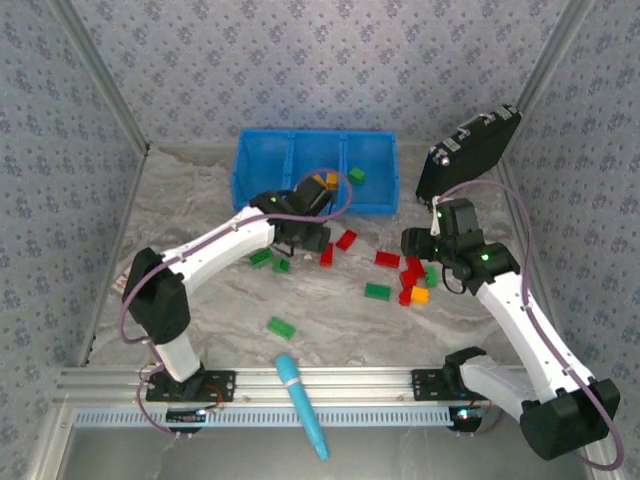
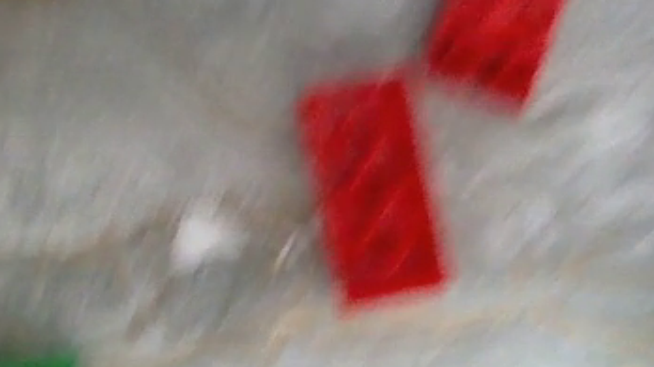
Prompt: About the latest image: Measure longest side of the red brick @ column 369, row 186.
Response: about 0.063 meters

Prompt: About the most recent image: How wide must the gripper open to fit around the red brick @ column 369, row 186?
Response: about 0.031 meters

